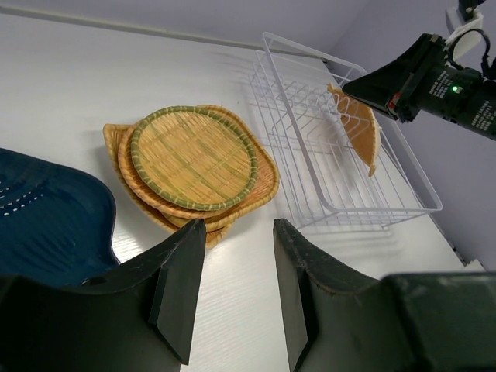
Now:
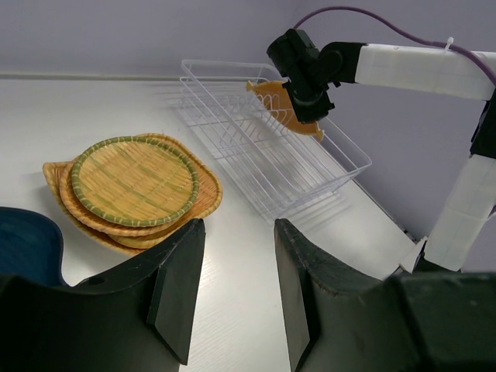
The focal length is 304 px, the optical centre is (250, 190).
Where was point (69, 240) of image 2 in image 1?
[122, 212]
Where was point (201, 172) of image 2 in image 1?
[260, 156]
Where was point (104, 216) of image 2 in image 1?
[159, 193]
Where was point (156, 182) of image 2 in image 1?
[213, 161]
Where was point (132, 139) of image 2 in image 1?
[195, 110]
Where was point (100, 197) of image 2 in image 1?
[157, 170]
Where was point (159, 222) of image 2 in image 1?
[214, 207]
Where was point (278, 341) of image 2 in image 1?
hidden
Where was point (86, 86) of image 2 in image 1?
[150, 42]
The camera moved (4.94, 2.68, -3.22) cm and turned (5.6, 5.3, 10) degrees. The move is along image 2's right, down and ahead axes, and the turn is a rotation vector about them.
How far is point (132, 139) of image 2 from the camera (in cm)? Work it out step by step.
Same point in image 1: (195, 110)
Lens distortion: small
Without the rotation = (195, 110) rotated by (-5.6, -5.3, -10) degrees = (156, 153)
Parallax in x = 156 - 132 = 24 px
Pixels from centre = 156 - 250 = -94 px
Depth = (focal length * move right - pixels from centre * move ahead) / parallax = (304 * 4.94 - (-94) * (-3.22)) / 24 = (1501.76 - 302.68) / 24 = 1199.08 / 24 = 50.0 cm
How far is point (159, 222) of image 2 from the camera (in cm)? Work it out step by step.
Same point in image 1: (214, 207)
Lens distortion: small
Without the rotation = (214, 207) rotated by (-5.6, -5.3, -10) degrees = (191, 246)
Parallax in x = 191 - 159 = 32 px
Pixels from centre = 191 - 250 = -59 px
Depth = (focal length * move right - pixels from centre * move ahead) / parallax = (304 * 4.94 - (-59) * (-3.22)) / 32 = (1501.76 - 189.98) / 32 = 1311.78 / 32 = 41.0 cm
